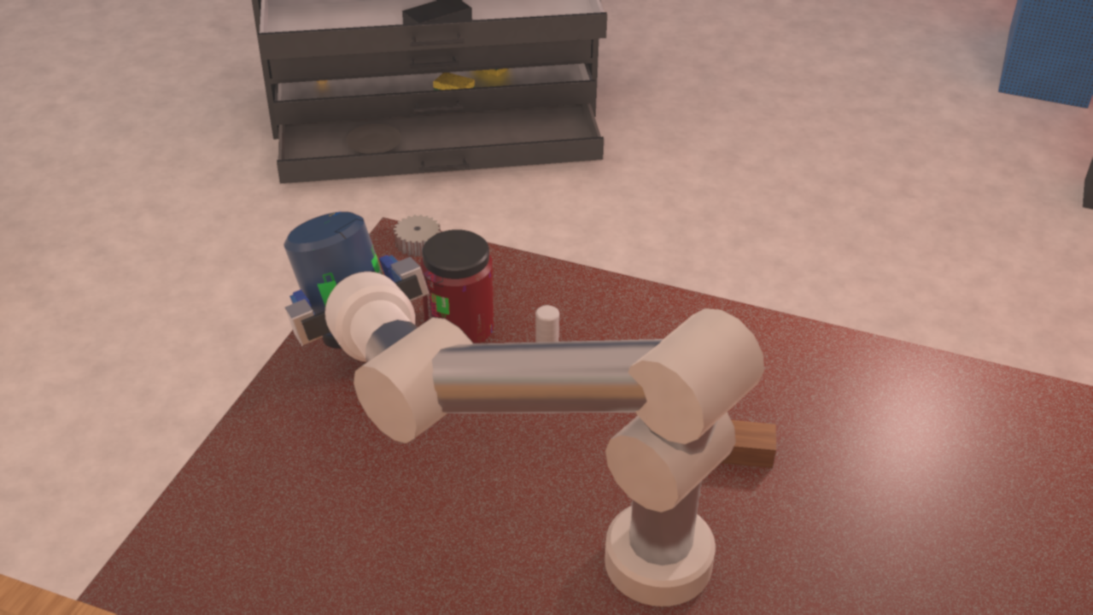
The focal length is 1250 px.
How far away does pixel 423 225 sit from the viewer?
148.2 cm

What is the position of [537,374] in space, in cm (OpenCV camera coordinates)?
(-0.7, 5.3, 97.7)

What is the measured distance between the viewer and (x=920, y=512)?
3.872ft

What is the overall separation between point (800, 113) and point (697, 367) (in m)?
2.626

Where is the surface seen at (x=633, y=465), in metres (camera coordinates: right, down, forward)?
(0.070, 0.128, 1.009)

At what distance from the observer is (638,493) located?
1.024m

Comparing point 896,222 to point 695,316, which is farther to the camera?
point 896,222

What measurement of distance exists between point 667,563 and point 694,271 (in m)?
1.841

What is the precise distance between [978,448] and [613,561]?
0.410 meters

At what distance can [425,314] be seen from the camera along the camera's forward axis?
1.337 metres

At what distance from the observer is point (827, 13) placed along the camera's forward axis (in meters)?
3.863

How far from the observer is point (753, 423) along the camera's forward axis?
1.232 metres

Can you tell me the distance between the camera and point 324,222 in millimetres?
1262

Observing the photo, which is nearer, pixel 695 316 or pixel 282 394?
pixel 695 316

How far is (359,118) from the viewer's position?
10.438 ft

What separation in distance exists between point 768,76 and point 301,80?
1.318 m

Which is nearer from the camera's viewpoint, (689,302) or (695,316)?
(695,316)
